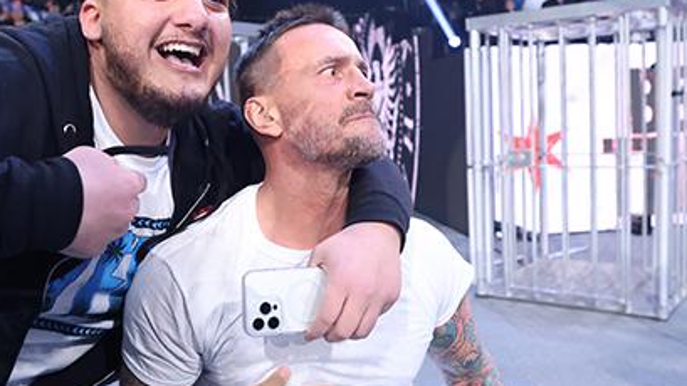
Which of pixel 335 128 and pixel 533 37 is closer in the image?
pixel 335 128

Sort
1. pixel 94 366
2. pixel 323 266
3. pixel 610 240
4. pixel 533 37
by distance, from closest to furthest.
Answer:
pixel 323 266, pixel 94 366, pixel 533 37, pixel 610 240

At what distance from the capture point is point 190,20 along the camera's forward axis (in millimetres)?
1889

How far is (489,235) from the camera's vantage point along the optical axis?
788 cm

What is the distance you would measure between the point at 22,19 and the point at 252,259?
1624cm

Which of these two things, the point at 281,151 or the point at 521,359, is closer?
the point at 281,151

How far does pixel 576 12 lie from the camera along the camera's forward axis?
6621 millimetres

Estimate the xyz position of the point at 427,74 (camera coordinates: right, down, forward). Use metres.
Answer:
(1.02, -1.45, 10.89)

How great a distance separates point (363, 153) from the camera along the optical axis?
2.07m

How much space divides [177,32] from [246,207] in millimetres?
419

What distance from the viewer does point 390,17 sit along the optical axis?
1423cm

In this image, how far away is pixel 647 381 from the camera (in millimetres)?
5414

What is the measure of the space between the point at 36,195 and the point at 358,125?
99cm

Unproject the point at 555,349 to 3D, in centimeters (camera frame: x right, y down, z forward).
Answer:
(148, 111, 616)

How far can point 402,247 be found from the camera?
6.06ft

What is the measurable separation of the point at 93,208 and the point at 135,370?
669mm

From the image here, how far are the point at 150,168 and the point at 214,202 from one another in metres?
0.20

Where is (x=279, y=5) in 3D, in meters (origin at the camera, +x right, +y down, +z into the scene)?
(-1.51, -4.33, 20.45)

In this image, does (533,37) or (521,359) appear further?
(533,37)

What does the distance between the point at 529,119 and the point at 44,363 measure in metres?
6.62

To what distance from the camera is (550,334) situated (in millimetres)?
6539

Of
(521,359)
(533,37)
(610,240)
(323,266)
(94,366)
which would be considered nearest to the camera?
(323,266)

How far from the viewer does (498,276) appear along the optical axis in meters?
8.46
